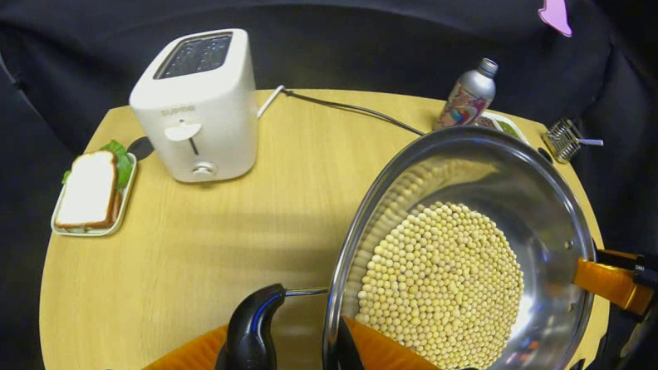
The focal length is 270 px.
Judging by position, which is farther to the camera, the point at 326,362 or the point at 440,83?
the point at 440,83

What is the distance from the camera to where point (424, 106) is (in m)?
0.358

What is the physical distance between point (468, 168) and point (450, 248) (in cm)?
7.4

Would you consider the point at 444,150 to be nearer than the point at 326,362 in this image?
No

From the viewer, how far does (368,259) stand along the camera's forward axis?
0.593ft

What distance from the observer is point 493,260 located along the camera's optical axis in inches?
7.85

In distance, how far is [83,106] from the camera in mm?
319

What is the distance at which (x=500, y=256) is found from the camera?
0.203 m

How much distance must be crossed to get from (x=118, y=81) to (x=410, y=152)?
1.658ft

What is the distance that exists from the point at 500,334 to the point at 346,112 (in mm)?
317

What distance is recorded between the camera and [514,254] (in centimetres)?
20.6

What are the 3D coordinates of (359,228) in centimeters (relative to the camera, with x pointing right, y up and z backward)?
(1.5, -2.3, -12.5)

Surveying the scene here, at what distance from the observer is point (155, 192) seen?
0.210m

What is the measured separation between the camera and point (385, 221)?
0.600ft

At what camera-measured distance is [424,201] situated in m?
0.206

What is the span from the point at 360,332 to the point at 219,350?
0.069 meters

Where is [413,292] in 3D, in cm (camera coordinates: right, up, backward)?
(6.5, -8.7, -17.5)

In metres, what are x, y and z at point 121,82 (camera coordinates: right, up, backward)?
(-0.365, 0.230, -0.342)

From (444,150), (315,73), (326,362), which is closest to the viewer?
(326,362)

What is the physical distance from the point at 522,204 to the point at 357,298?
0.583 ft

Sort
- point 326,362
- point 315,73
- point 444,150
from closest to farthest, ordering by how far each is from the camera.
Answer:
point 326,362 → point 444,150 → point 315,73

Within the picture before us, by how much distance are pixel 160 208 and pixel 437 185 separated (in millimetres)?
236
